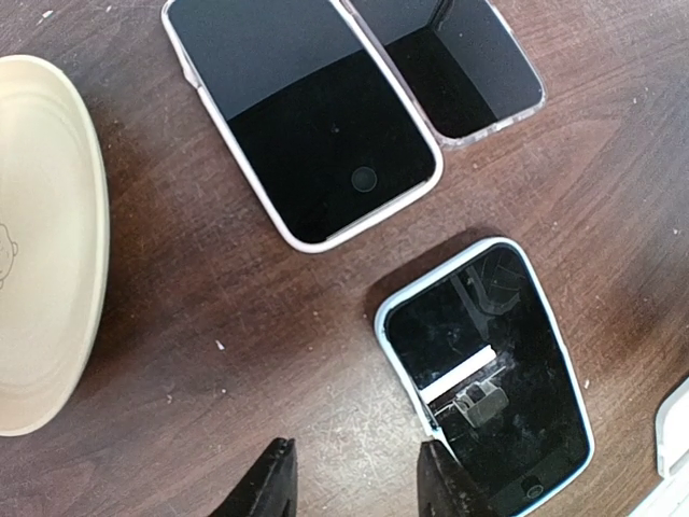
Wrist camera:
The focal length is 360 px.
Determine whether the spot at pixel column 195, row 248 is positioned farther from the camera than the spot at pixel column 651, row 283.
No.
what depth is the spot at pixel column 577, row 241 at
16.7 centimetres.
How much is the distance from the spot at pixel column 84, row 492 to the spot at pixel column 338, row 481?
15.5 centimetres.
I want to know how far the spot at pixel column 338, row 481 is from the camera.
15.9 centimetres.
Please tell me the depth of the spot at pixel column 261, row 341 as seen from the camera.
15.3 centimetres.
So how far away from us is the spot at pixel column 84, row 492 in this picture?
14.5 centimetres.
